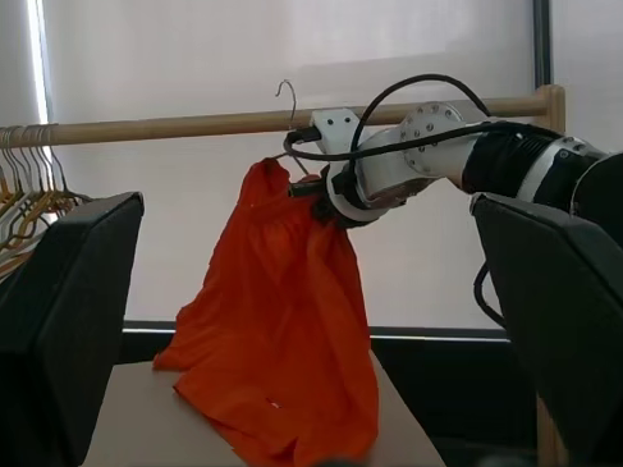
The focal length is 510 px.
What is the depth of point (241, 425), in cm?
49.1
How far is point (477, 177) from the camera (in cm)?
36.4
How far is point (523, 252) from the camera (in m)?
0.088
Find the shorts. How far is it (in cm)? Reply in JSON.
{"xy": [280, 356], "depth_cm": 57.8}
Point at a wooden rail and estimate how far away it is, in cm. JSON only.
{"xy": [173, 126], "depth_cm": 72.2}
